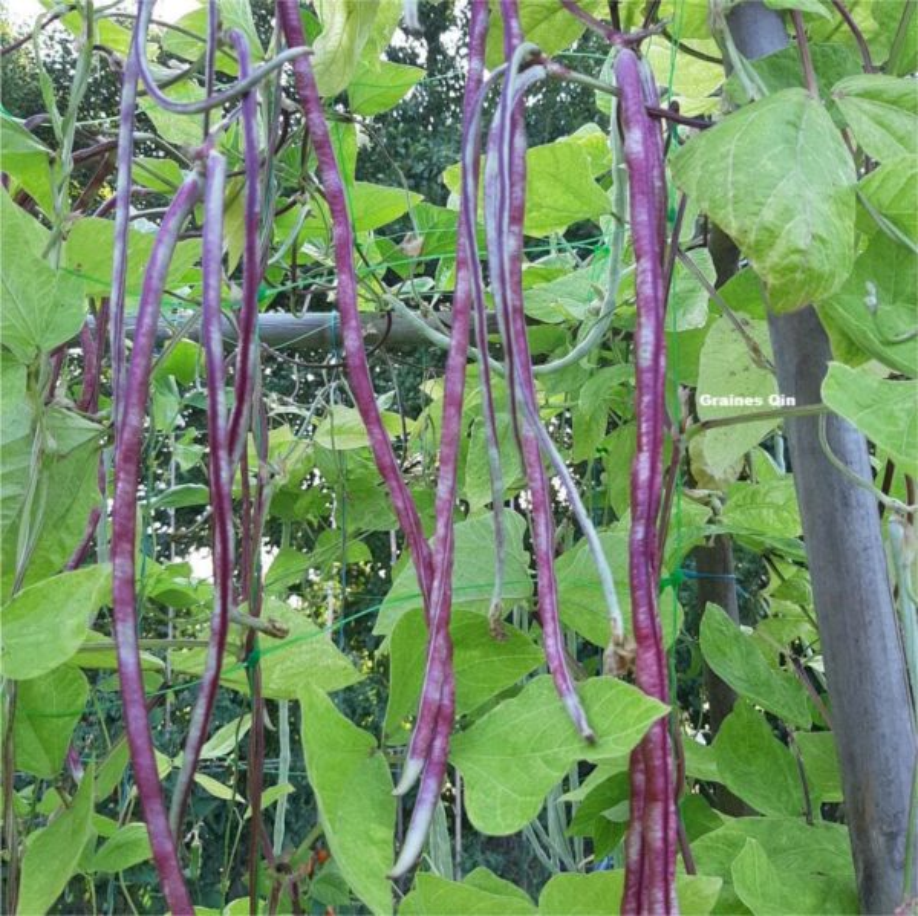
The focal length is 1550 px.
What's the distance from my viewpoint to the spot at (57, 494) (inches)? 39.5 inches
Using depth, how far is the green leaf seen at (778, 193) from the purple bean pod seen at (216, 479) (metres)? 0.329 metres
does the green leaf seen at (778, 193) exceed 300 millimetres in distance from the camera Yes
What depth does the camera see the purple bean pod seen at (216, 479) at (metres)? 0.753 metres
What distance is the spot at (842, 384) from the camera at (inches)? 31.6 inches
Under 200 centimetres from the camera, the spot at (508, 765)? Yes
